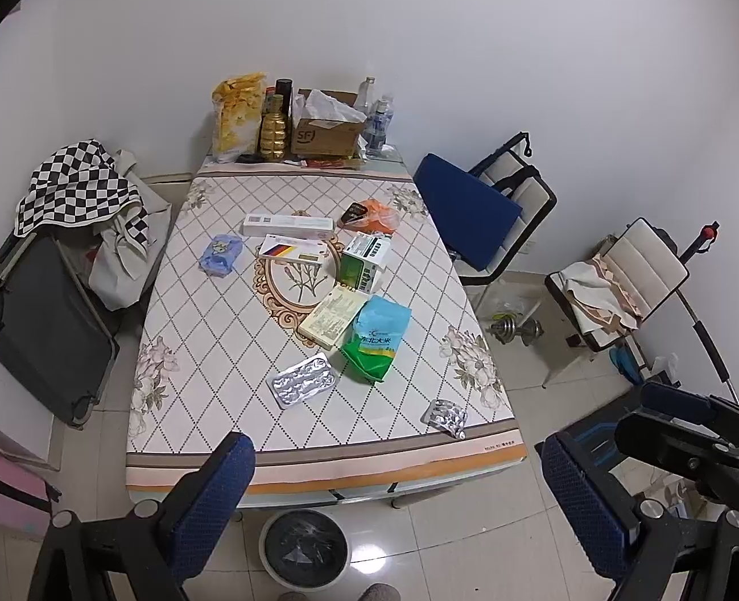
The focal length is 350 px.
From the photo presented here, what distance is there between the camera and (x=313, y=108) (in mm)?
873

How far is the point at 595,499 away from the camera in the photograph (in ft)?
0.21

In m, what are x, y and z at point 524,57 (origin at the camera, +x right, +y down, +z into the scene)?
(0.524, -0.892, 0.939)

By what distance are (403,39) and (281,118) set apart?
474 millimetres

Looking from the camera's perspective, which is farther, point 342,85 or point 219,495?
point 342,85

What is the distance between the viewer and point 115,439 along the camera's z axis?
0.97 meters

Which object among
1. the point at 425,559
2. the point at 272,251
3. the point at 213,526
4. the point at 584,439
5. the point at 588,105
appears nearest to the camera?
the point at 213,526

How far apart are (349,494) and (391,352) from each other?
0.780 feet

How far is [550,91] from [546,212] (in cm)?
52.0

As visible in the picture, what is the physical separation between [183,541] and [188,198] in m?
0.93

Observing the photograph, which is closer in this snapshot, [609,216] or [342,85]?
[342,85]

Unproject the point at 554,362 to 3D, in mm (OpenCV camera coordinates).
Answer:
(996, 319, 1670)

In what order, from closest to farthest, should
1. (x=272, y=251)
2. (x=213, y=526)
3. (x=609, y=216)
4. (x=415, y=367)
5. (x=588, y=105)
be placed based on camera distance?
(x=213, y=526)
(x=415, y=367)
(x=272, y=251)
(x=588, y=105)
(x=609, y=216)

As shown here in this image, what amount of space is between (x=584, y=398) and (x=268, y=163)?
5.934 feet

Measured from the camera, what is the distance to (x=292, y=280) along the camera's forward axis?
69.3 centimetres

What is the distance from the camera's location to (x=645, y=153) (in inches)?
49.37

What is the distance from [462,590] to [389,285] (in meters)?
1.06

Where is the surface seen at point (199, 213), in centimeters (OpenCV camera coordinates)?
(-42.3, -22.2, 78.0)

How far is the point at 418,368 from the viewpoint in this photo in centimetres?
61.2

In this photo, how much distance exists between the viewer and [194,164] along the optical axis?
1130 mm

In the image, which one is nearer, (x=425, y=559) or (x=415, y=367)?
(x=415, y=367)

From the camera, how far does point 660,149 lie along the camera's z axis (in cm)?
122.1

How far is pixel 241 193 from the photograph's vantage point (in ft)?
2.81
